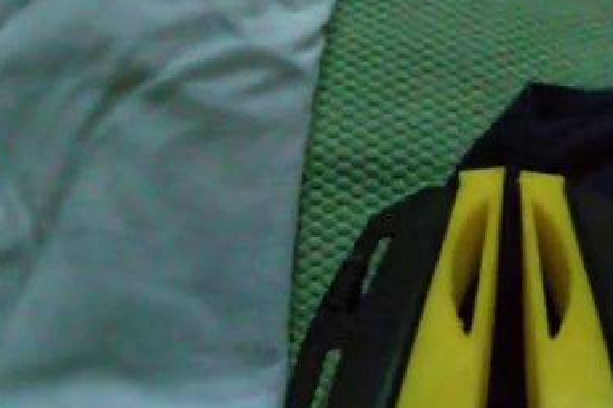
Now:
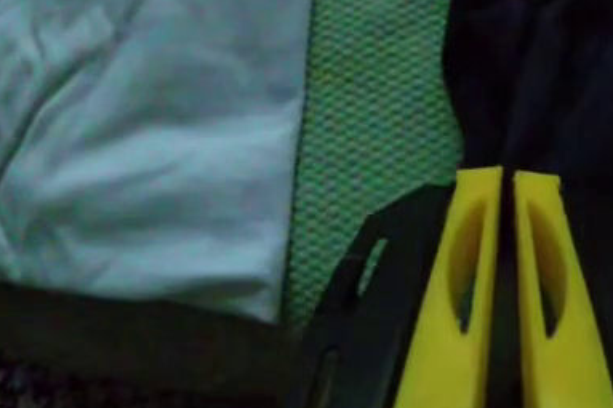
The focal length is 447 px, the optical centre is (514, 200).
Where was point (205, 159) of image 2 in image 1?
out of view
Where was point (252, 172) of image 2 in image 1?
out of view
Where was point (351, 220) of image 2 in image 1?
out of view
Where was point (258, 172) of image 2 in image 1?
out of view
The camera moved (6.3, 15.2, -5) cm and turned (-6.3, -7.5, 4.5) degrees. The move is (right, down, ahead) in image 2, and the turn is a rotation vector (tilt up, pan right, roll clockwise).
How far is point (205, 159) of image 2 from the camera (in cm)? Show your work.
Same point in image 1: out of view, so can't triangulate
Depth by eye ≈ 27.4 cm
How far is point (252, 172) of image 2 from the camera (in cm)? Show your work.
Same point in image 1: out of view, so can't triangulate
Depth by eye ≈ 28.3 cm
